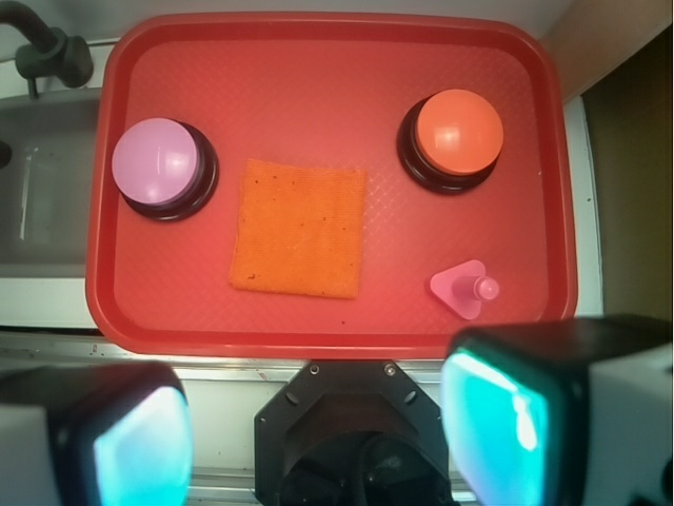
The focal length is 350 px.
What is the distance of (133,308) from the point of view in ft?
0.949

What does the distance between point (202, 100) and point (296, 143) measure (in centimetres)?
9.4

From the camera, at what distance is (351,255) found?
0.285 metres

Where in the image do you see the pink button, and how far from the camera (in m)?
(156, 161), 0.266 m

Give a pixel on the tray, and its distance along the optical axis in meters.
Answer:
(316, 85), 0.306 meters

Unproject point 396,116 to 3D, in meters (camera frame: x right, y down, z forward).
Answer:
(0.068, -0.125, 0.304)

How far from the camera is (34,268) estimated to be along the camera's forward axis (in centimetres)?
30.2

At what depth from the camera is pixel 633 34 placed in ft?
0.716

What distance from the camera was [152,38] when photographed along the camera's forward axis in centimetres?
30.3

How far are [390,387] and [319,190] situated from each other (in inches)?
6.55

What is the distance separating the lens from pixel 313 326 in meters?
0.288

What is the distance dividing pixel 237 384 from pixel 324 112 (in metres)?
0.245

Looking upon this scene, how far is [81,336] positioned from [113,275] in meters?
0.065

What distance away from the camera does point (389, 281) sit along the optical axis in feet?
0.955

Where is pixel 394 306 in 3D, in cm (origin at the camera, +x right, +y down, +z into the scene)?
(6.2, 4.0, 29.0)

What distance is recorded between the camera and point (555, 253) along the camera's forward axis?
28.9 centimetres
